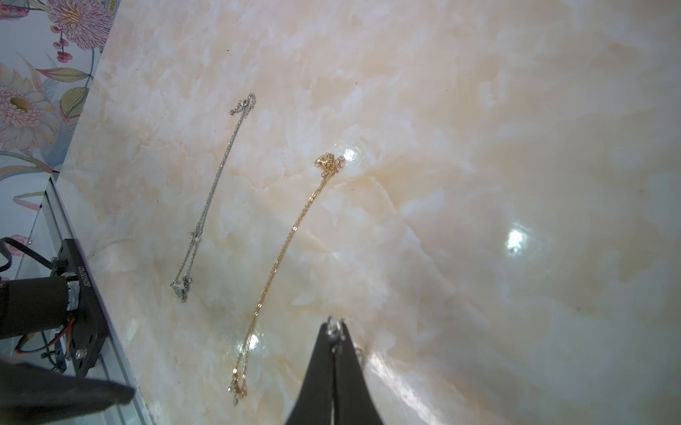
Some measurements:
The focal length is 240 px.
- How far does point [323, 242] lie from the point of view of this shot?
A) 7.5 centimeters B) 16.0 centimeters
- B) 16.0 centimeters
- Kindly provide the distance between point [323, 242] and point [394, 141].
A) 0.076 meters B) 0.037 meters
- A) 0.076 meters
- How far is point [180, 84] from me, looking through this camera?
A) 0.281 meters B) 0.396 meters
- A) 0.281 meters
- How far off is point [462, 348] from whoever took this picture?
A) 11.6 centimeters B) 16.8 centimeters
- A) 11.6 centimeters
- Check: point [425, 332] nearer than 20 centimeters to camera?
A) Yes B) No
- A) Yes
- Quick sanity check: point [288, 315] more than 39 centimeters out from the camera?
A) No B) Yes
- A) No
